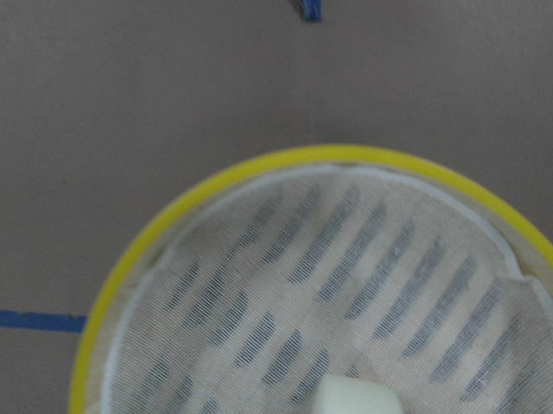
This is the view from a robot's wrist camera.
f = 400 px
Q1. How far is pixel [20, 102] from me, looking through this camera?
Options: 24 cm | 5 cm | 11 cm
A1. 24 cm

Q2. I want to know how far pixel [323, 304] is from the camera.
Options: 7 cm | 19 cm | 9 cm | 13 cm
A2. 19 cm

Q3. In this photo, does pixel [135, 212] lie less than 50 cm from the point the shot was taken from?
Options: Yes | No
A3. Yes

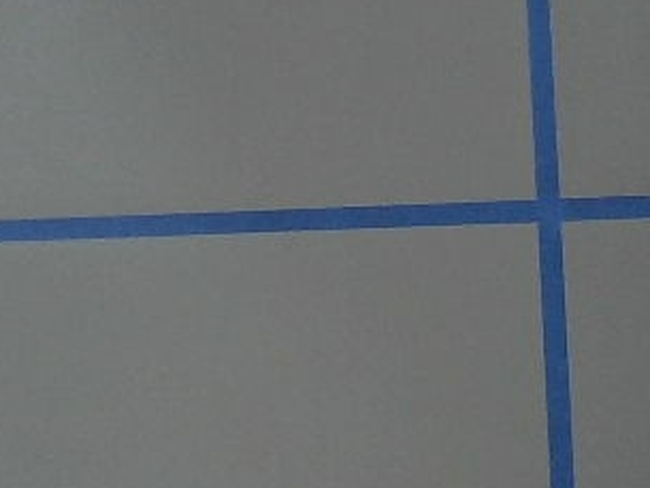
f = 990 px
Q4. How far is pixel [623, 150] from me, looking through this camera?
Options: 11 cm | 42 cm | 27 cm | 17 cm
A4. 42 cm

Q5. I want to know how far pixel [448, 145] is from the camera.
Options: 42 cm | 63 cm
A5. 42 cm

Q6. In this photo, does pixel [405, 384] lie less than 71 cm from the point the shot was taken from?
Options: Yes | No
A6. Yes

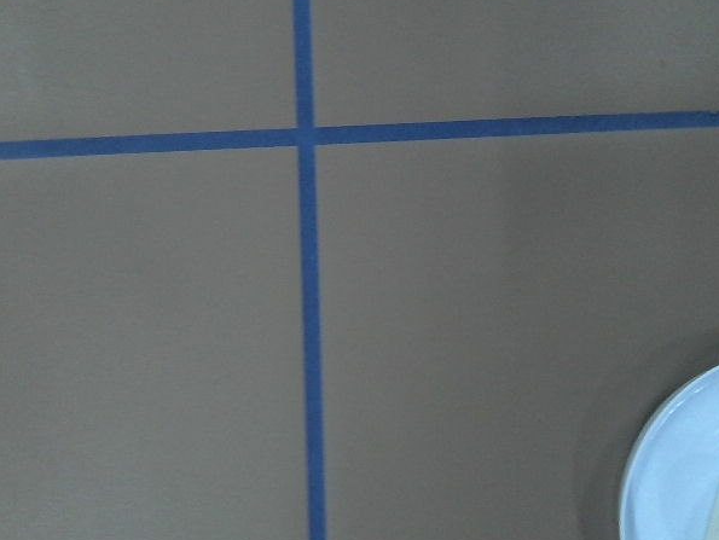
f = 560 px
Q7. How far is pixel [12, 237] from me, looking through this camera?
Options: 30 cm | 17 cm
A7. 30 cm

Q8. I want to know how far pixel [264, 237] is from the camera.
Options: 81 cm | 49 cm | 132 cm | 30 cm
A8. 30 cm

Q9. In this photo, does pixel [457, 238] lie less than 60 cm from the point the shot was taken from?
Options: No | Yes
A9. Yes

